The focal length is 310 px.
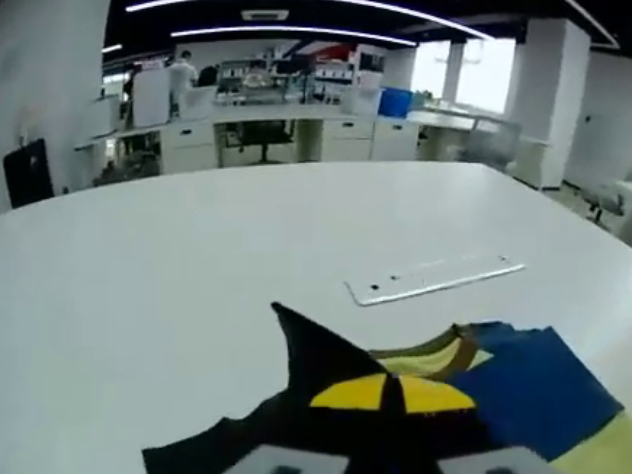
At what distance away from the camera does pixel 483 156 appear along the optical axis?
7.712 feet

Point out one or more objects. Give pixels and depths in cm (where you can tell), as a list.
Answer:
- white table (128,285): 37.3 cm
- thin white strip (433,278): 39.4 cm
- black sleeve (300,351)

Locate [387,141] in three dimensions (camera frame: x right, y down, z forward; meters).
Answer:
(0.541, -0.762, 2.312)

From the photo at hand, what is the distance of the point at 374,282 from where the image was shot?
386 mm

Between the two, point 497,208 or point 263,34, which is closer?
point 497,208

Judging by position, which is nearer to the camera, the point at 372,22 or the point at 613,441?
the point at 613,441

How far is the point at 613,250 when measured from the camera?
0.456 meters

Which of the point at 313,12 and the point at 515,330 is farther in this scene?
the point at 313,12

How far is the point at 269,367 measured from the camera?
0.272 meters

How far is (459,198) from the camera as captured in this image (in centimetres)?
67.3

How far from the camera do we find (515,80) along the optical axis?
13.198 feet

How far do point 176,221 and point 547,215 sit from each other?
2.771ft

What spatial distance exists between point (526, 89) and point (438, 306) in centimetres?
473.6

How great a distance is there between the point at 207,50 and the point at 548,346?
7.516 meters

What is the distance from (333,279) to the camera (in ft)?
1.289

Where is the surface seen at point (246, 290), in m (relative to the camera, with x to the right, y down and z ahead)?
(-0.089, 0.064, 0.374)

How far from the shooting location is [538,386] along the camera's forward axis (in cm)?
21.2

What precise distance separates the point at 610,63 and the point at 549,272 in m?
5.400
